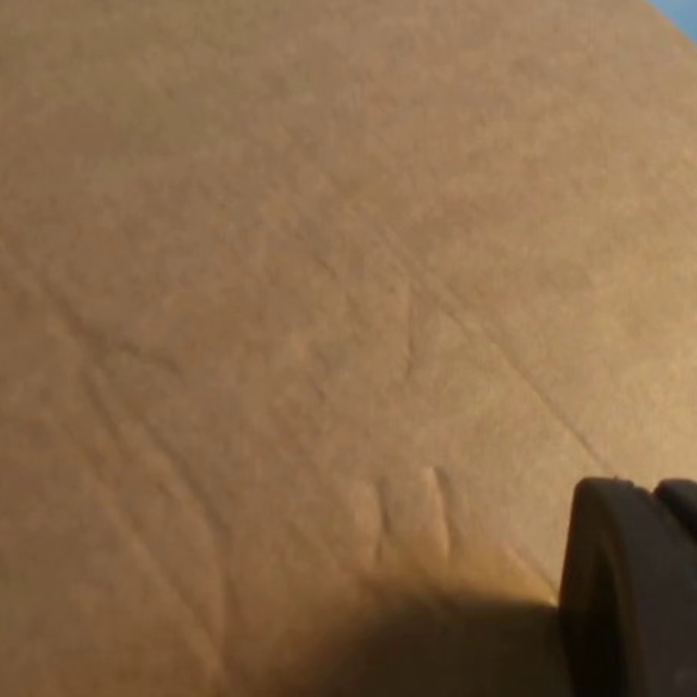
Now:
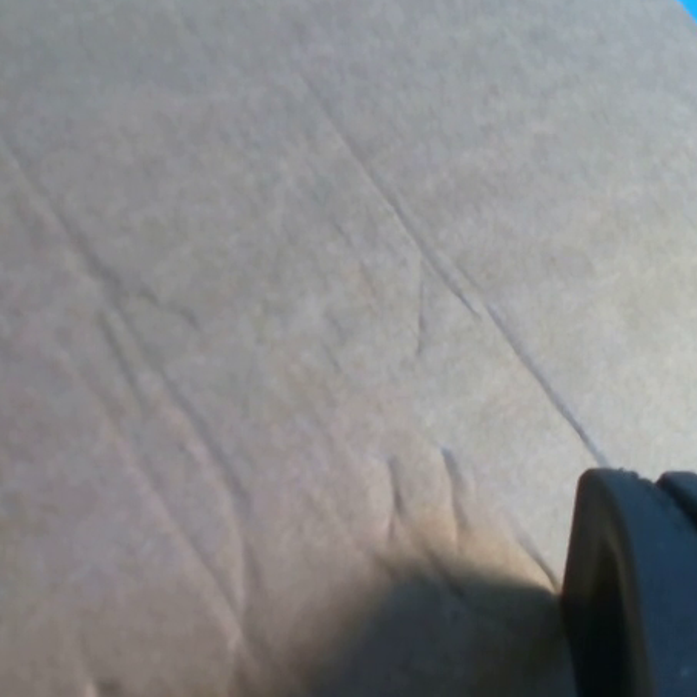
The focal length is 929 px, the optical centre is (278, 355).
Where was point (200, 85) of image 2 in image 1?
[181, 149]
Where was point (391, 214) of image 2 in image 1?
[375, 244]
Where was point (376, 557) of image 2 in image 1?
[361, 578]
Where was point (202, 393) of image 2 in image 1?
[183, 435]
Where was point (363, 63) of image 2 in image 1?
[344, 106]
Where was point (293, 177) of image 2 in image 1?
[273, 222]
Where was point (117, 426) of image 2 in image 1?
[99, 475]
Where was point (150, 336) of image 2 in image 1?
[131, 387]
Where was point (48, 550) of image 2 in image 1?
[30, 597]
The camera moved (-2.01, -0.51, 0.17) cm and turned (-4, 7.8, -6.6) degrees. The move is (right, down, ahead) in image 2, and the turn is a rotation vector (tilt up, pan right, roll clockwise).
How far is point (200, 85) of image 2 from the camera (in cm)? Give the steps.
Same point in image 1: (181, 149)
Lens distortion: small
Corrected for the turn = (181, 149) rotated by (4, -7.8, 6.6) degrees = (77, 57)
Disparity in x = 77 - 200 = -123 px
Pixels from centre = 77 - 278 = -201 px
Depth = (focal length * move right - pixels from centre * move ahead) / disparity = (929 * (-2.01) - (-201) * 0.17) / (-123) = (-1867.29 - (-34.17)) / (-123) = -1833.12 / (-123) = 14.9 cm
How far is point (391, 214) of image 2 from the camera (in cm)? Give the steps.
Same point in image 1: (375, 244)
Lens distortion: small
Corrected for the turn = (375, 244) rotated by (4, -7.8, 6.6) degrees = (265, 183)
Disparity in x = 265 - 391 = -126 px
Pixels from centre = 265 - 278 = -13 px
Depth = (focal length * move right - pixels from centre * move ahead) / disparity = (929 * (-2.01) - (-13) * 0.17) / (-126) = (-1867.29 - (-2.21)) / (-126) = -1865.08 / (-126) = 14.8 cm
